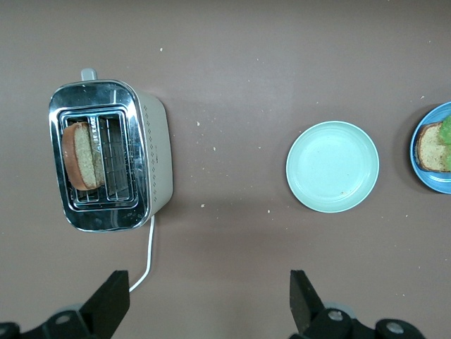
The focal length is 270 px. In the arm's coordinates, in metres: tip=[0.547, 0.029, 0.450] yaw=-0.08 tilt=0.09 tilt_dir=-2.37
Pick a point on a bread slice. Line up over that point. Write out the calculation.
Bread slice: at (82, 159)
Going straight down, the gripper lands at: (234, 169)
Error right in the image ~ -0.220 m
Error up in the image ~ 0.048 m
Image right, in the arm's axes = (cos(yaw), sin(yaw)) = (cos(-0.08), sin(-0.08)) = (0.997, -0.080)
Image up, in the arm's axes = (-sin(yaw), cos(yaw)) = (0.080, 0.997)
Move = error right * image right + error up * image up = -0.220 * (0.997, -0.080) + 0.048 * (0.080, 0.997) = (-0.215, 0.065) m
Goal = tip + move = (0.547, 0.029) + (-0.215, 0.065) = (0.332, 0.094) m
Length of the move = sqrt((-0.215)**2 + 0.065**2) = 0.225 m
Lined up already (within 0.02 m)? 0.225 >= 0.02, so no
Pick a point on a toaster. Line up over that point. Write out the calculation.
Toaster: at (125, 118)
Going straight down, the gripper lands at: (234, 169)
Error right in the image ~ -0.164 m
Error up in the image ~ 0.108 m
Image right, in the arm's axes = (cos(yaw), sin(yaw)) = (cos(-0.08), sin(-0.08)) = (0.997, -0.080)
Image up, in the arm's axes = (-sin(yaw), cos(yaw)) = (0.080, 0.997)
Move = error right * image right + error up * image up = -0.164 * (0.997, -0.080) + 0.108 * (0.080, 0.997) = (-0.155, 0.121) m
Goal = tip + move = (0.547, 0.029) + (-0.155, 0.121) = (0.392, 0.150) m
Length of the move = sqrt((-0.155)**2 + 0.121**2) = 0.197 m
Lined up already (within 0.02 m)? 0.197 >= 0.02, so no
